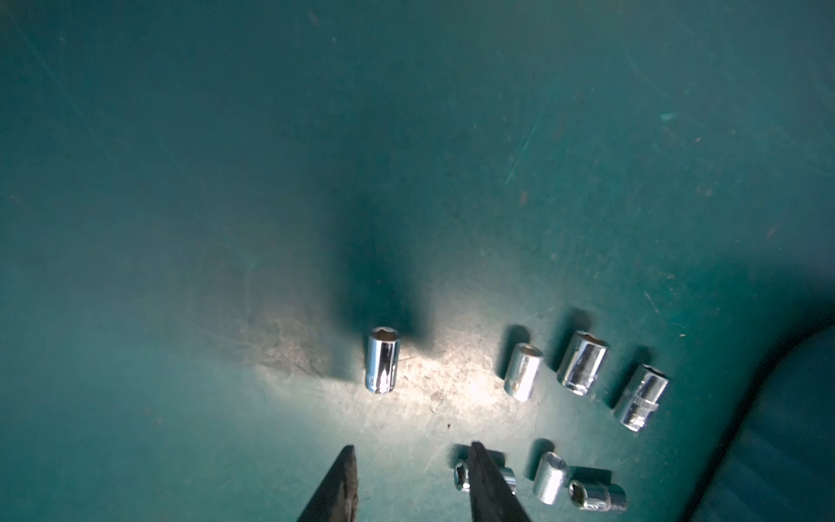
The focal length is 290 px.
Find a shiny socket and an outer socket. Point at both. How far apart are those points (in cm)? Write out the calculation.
Shiny socket: pixel (636, 406), depth: about 12.4 cm
Outer socket: pixel (384, 339), depth: about 10.1 cm
Gap in the image plane: about 11.0 cm
Depth gap = 12.4 - 10.1 = 2.3 cm
Total distance = sqrt(gap in the image plane^2 + depth gap^2) = sqrt(11.0^2 + 2.3^2) = 11.2 cm
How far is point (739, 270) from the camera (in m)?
0.12
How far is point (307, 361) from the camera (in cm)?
10.9
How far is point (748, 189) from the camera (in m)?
0.11
